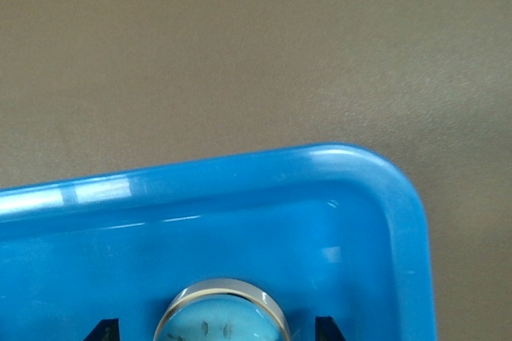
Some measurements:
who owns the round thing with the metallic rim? can't tell from the photo
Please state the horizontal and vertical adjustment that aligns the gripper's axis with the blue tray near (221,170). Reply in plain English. Lining up the fingers on the blue tray near (221,170) means moving them 0.4 cm to the right and 7.6 cm up.
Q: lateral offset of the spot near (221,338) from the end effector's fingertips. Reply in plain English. Relative to the jaws, the side-to-side position of the spot near (221,338) is 0.3 cm to the right.
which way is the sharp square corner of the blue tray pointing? The tray's visible corner isn't sharp or square, it's rounded and at the upper right of the tray.
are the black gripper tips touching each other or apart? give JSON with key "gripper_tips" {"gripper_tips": "apart"}
